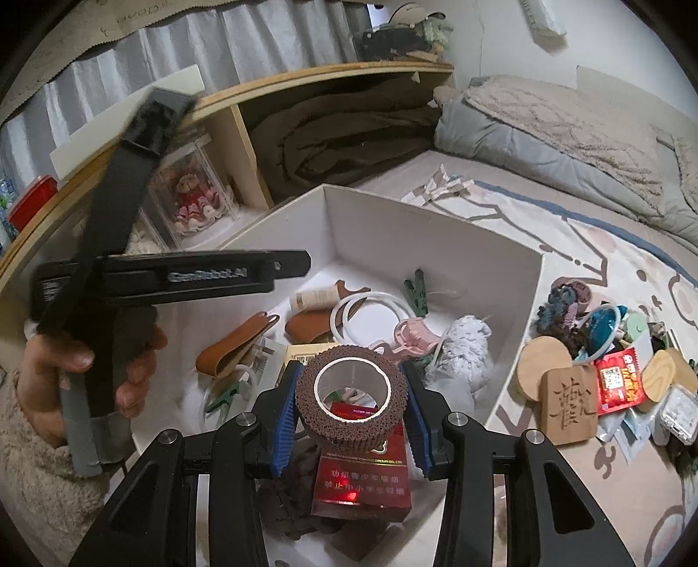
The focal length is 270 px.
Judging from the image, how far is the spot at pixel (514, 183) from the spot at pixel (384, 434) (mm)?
705

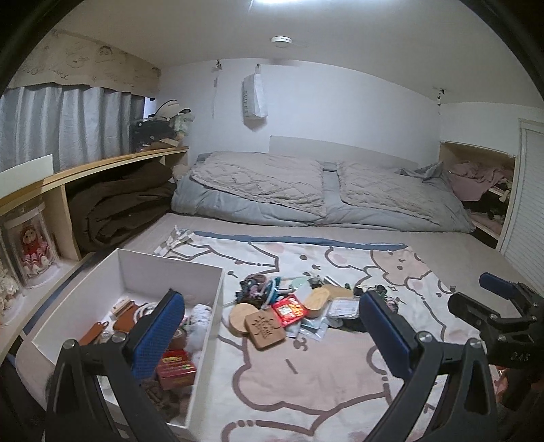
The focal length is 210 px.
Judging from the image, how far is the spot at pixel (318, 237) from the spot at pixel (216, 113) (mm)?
1026

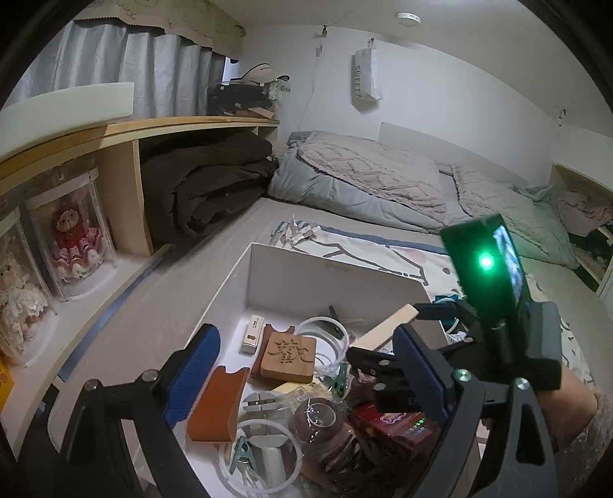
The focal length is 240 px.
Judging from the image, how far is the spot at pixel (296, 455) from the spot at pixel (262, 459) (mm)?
35

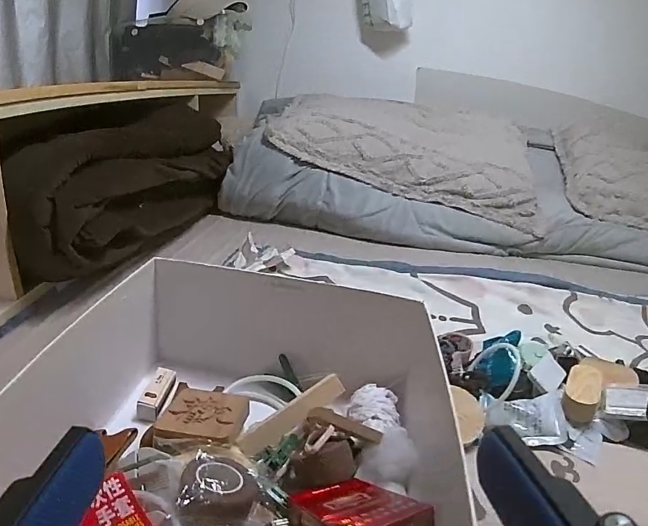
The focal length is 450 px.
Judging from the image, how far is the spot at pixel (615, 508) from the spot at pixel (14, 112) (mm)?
791

